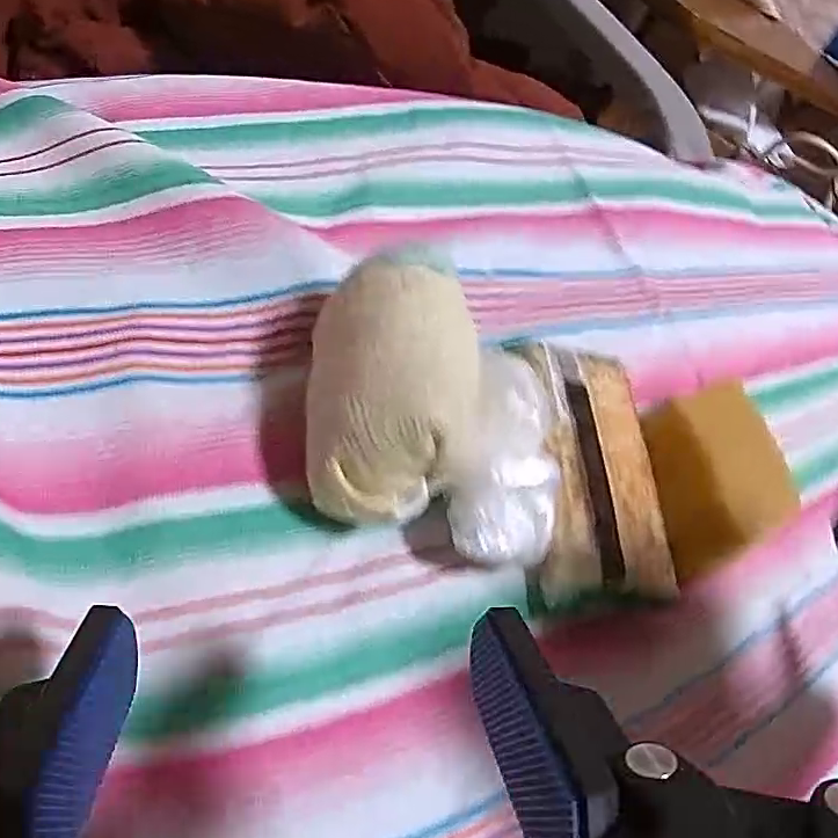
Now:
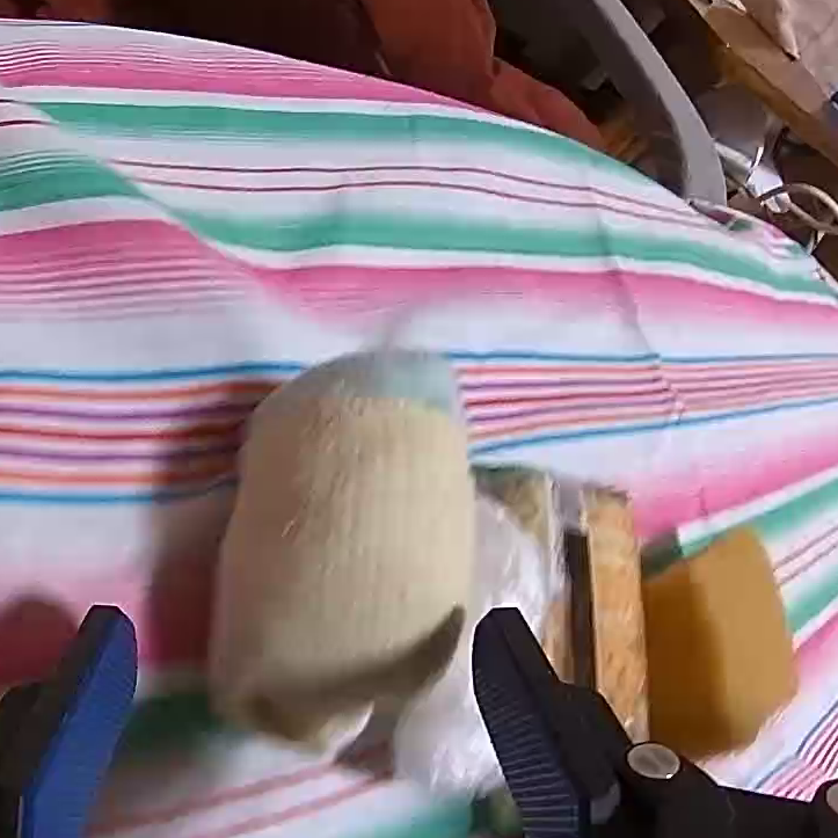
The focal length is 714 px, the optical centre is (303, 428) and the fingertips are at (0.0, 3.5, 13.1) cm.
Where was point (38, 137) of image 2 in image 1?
[137, 151]
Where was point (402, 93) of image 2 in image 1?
[401, 95]
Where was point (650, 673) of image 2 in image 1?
[662, 497]
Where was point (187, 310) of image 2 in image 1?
[264, 254]
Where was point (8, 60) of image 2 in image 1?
[98, 105]
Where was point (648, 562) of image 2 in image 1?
[652, 421]
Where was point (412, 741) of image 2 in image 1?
[462, 514]
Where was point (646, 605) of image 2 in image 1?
[647, 441]
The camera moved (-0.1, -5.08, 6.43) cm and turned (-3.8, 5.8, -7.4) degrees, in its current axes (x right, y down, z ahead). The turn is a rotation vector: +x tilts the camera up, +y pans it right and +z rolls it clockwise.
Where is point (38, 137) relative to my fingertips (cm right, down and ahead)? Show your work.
Same point in image 1: (137, 151)
Lens distortion: large, but it mostly cancels out here
With the camera's turn undone = (137, 151) rotated by (3.8, -5.8, 7.4) degrees = (96, 61)
Shift in y = 61 − 137 = -76 px
Pixels from centre = 61 − 428 = -367 px
Depth = (focal length × move down − pixels from centre × move ahead) ÷ shift = (714 × (-5.08) − (-367) × 6.43) ÷ (-76) = (-3627.12 − (-2359.81)) ÷ (-76) = -1267.31 ÷ (-76) = 16.7 cm
Right of the camera ≈ -6.9 cm
Down from the camera ≈ -7.6 cm
From the fingertips = (right, down, depth) − fingertips = (-6.9, -7.6, 16.7) − (0.0, 3.5, 13.1) = (-6.9, -11.1, 3.6) cm
Is that point where the fingertips would close? no
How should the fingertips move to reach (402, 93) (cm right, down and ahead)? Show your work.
Same point in image 1: (401, 95)
Lens distortion: too large to triangulate
Depth ≈ 25.1 cm
Right of the camera ≈ 3.8 cm
Down from the camera ≈ -12.9 cm
From the fingertips = (right, down, depth) − fingertips = (3.8, -12.9, 25.1) − (0.0, 3.5, 13.1) = (3.8, -16.4, 12.0) cm
Is that point where the fingertips would close? no
